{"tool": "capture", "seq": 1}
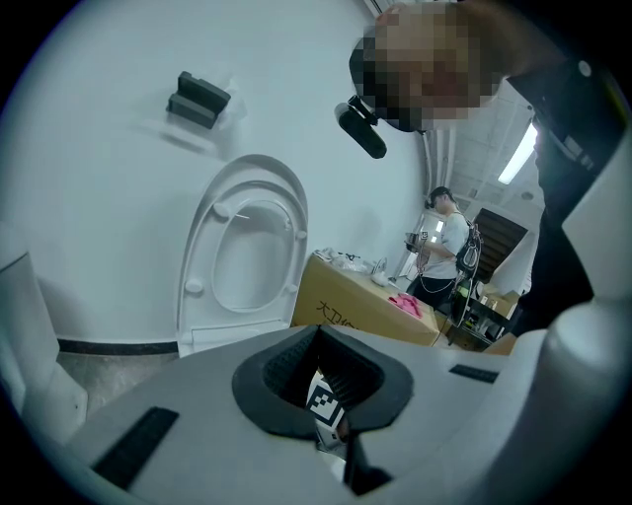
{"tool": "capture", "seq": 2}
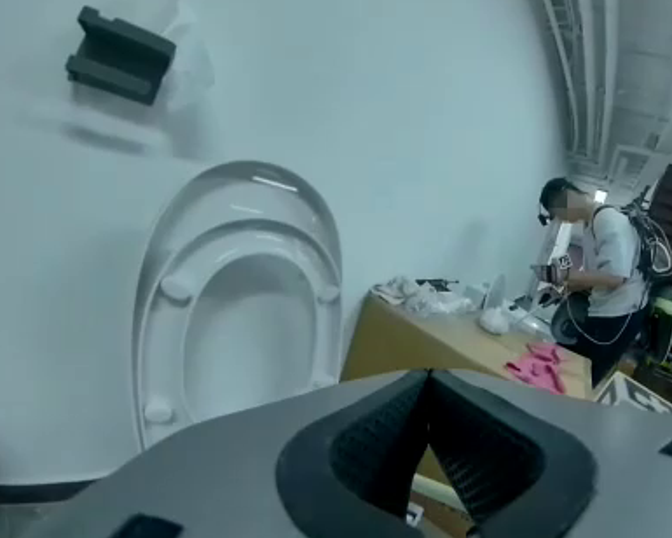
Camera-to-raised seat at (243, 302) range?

48.8 cm

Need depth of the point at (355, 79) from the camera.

63.3 cm

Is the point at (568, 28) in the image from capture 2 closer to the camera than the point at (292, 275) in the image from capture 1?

nope

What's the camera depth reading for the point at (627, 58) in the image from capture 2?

82.7 cm

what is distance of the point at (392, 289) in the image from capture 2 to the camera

104.6 cm

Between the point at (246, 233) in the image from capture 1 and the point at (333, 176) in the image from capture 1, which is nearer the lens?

the point at (246, 233) in the image from capture 1

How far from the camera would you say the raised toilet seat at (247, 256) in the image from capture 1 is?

43.1 cm

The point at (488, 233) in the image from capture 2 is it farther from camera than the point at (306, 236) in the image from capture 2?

yep

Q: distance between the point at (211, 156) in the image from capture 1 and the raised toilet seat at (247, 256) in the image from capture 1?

37.8 cm

